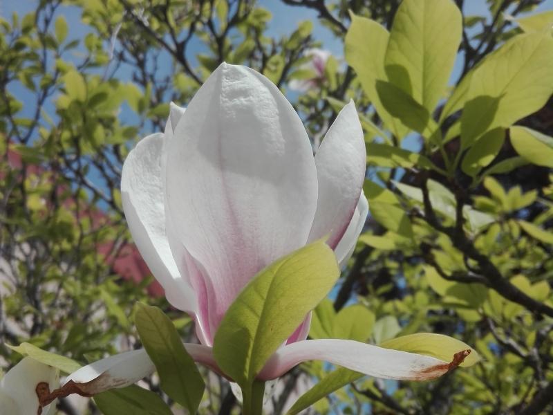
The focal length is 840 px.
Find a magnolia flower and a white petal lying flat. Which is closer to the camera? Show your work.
Magnolia flower: pixel (314, 68), depth ≈ 144.5 cm
White petal lying flat: pixel (238, 182), depth ≈ 27.0 cm
Compare the depths: 27.0 < 144.5
Closer: white petal lying flat
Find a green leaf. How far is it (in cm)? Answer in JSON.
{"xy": [272, 310], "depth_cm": 26.0}
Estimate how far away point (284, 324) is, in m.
0.265
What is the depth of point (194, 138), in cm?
26.9
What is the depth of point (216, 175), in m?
0.271
